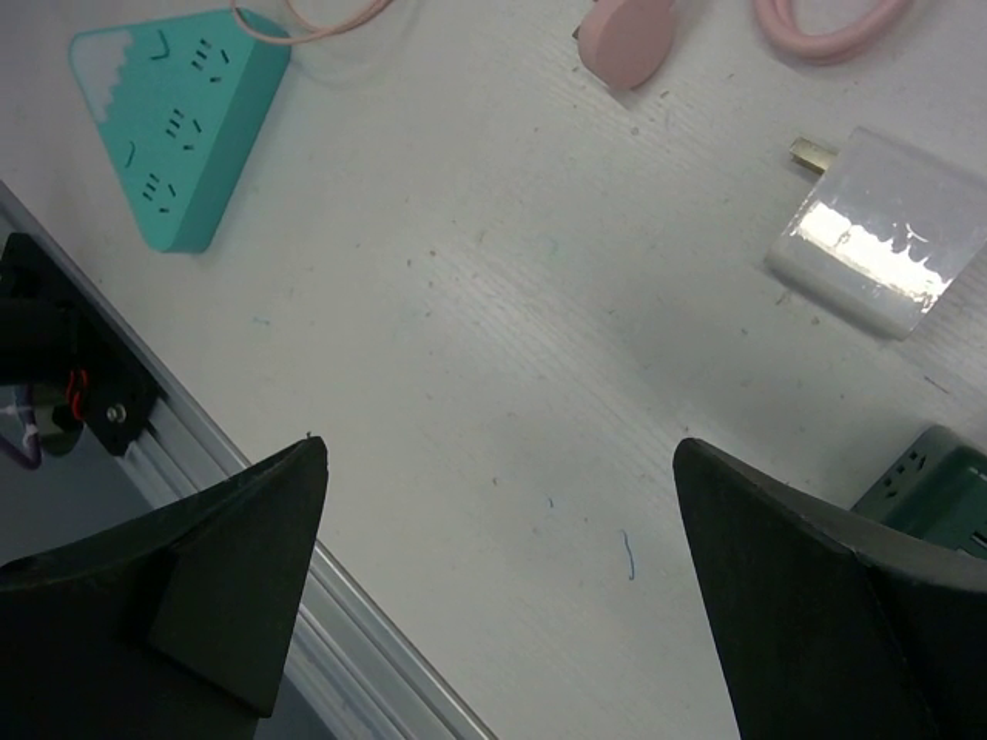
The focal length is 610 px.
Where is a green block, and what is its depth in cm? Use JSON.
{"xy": [926, 477], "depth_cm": 19.0}
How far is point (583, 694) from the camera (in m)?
0.300
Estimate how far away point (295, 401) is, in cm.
36.9
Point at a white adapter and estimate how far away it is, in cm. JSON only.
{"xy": [882, 228], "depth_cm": 20.5}
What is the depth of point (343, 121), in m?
0.335
